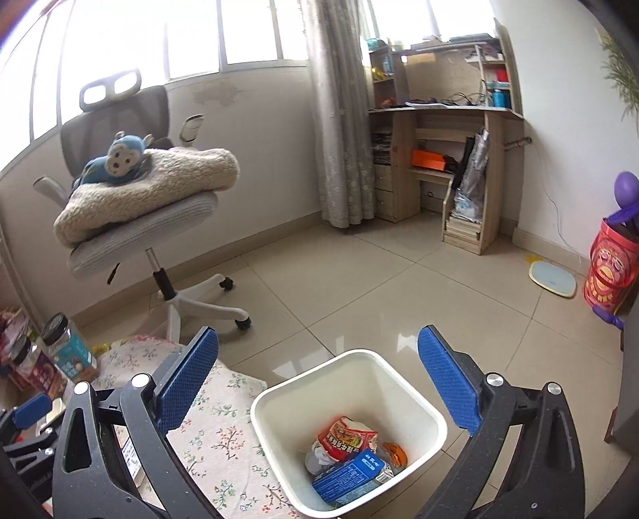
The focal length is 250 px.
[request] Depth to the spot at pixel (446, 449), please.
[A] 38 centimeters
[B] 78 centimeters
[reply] [A]
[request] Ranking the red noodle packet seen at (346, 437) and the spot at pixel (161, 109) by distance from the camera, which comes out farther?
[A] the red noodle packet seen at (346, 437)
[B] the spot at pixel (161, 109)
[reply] [B]
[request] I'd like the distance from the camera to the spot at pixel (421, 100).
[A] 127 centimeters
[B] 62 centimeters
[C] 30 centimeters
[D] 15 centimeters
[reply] [A]
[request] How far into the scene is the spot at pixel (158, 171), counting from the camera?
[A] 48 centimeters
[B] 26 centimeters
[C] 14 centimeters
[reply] [A]
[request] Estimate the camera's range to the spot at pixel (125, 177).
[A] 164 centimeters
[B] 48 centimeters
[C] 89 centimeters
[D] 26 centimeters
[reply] [B]
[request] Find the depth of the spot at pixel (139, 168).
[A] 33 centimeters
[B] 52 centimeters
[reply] [B]
